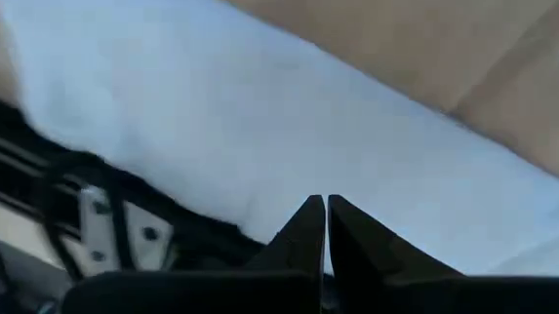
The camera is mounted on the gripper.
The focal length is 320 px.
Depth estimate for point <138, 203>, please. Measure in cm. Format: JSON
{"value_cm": 18}
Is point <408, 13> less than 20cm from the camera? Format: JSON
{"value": true}
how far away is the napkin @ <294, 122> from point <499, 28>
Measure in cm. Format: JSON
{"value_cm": 8}
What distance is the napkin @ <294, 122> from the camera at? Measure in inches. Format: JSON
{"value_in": 5}
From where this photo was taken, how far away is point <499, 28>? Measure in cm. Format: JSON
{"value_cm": 10}
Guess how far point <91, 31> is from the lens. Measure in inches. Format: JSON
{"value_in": 5}
